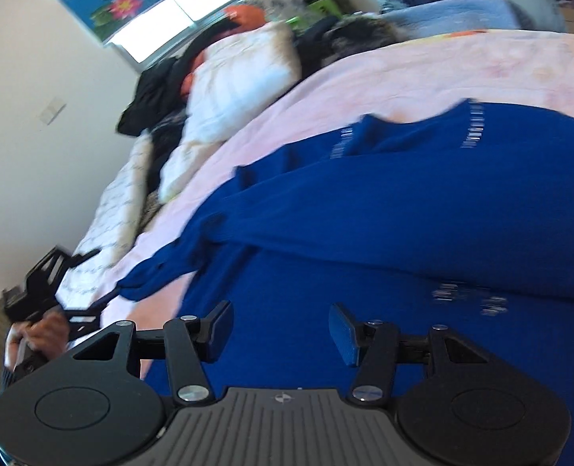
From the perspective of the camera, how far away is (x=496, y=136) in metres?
0.207

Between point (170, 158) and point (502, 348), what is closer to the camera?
point (502, 348)

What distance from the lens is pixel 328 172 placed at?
0.299 metres

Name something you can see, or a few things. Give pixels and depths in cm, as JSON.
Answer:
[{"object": "blue sweater", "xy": [385, 230], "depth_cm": 22.6}]

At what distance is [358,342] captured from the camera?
90 mm

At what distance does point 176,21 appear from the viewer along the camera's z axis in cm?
162.9

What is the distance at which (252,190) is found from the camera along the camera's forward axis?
0.359m

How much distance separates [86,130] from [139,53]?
25.17 inches

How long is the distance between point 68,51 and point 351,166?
2.086 metres

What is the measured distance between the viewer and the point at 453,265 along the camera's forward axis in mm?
174

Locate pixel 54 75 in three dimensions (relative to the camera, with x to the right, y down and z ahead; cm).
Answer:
(-148.0, -101.8, 125.7)

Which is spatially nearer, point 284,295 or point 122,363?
point 122,363

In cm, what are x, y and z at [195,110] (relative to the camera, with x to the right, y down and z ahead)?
(-21.8, -29.4, 64.7)

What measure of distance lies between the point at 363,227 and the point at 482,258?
0.103 meters

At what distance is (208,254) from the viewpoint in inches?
13.72

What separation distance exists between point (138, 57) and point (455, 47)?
6.573 ft

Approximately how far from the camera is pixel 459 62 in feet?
1.027

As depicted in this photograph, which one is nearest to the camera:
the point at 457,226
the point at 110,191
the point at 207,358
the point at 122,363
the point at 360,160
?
the point at 122,363
